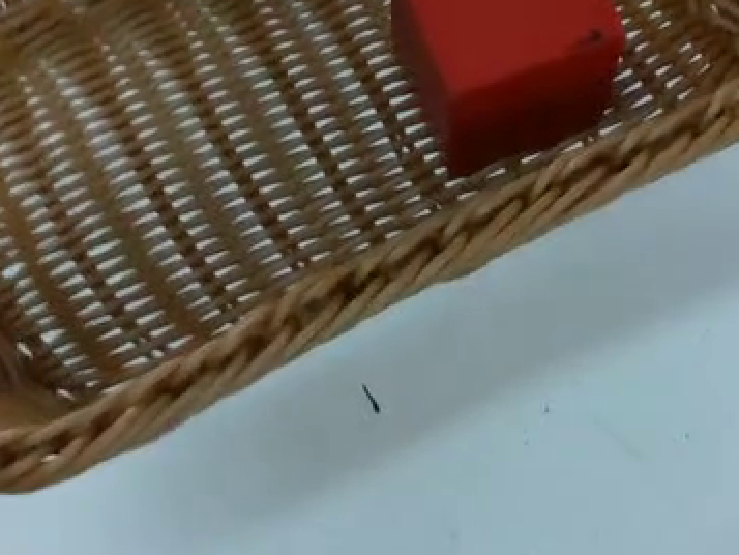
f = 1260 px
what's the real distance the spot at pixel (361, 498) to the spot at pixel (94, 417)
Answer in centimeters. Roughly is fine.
Around 19 centimetres.

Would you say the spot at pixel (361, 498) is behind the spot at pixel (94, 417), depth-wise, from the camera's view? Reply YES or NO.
YES.

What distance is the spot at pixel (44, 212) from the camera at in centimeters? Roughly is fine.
It's roughly 44 centimetres from the lens.

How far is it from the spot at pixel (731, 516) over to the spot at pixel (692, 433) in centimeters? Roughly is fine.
The distance is about 4 centimetres.

